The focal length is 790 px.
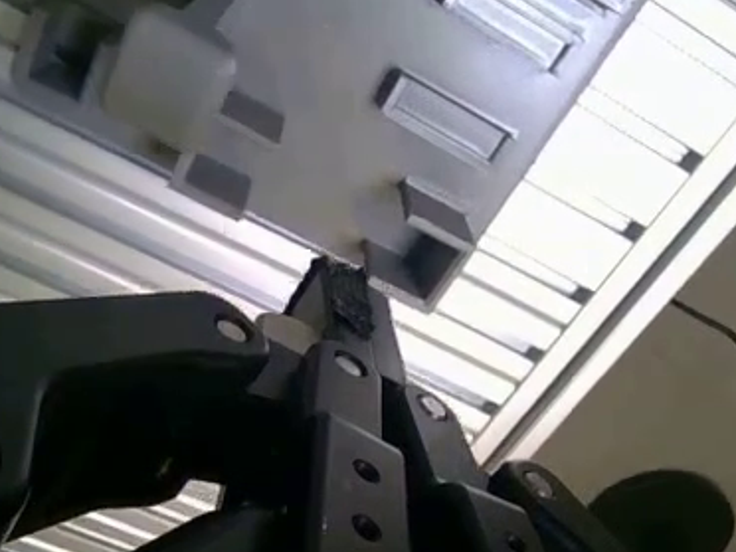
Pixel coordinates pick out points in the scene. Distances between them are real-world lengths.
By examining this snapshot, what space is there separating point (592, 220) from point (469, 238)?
7.6 centimetres

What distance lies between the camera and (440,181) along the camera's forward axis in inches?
14.07

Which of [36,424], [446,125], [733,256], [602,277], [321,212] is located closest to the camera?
[36,424]

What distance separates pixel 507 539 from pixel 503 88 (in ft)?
0.898

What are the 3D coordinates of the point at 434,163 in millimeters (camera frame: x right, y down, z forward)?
(29, -49, 353)

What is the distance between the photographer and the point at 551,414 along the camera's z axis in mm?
430

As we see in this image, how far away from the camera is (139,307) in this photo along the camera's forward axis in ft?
0.332

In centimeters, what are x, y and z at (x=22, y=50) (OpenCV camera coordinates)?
(-12.8, -8.3, 28.9)

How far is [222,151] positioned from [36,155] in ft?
0.282

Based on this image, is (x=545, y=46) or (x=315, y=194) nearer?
(x=545, y=46)

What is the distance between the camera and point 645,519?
156.7 cm

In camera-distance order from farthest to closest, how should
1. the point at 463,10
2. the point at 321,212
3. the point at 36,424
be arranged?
1. the point at 321,212
2. the point at 463,10
3. the point at 36,424

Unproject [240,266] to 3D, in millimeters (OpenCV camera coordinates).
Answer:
(-62, -4, 380)

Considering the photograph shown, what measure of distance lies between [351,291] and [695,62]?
0.258 metres

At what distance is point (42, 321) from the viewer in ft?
0.289

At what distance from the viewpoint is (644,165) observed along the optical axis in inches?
14.50

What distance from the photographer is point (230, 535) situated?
0.264 ft

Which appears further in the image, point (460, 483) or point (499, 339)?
point (499, 339)

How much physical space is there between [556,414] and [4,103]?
316mm

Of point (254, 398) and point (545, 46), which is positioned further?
point (545, 46)

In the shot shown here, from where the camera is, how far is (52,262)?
372 millimetres

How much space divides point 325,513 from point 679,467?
1627 millimetres

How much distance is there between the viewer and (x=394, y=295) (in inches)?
13.50
